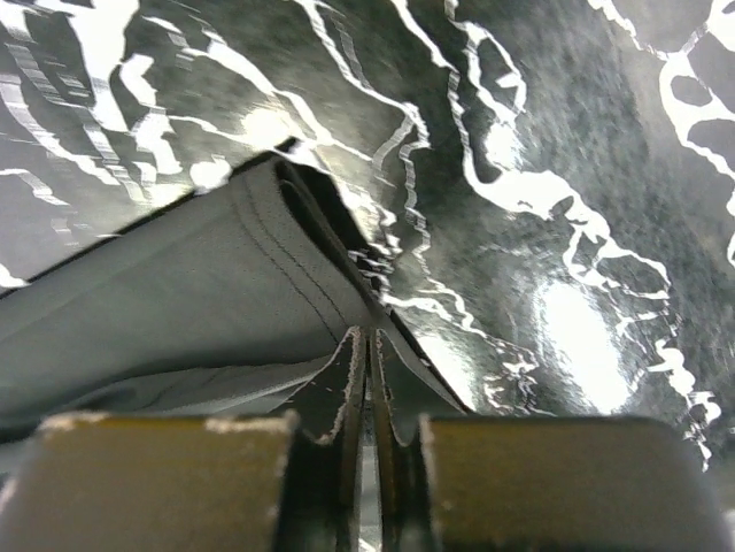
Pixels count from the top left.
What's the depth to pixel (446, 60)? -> 12.1 cm
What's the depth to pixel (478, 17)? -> 11.5 cm
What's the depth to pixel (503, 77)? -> 12.2 cm
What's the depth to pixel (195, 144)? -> 14.4 cm
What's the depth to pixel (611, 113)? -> 12.5 cm
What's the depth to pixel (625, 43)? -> 11.4 cm
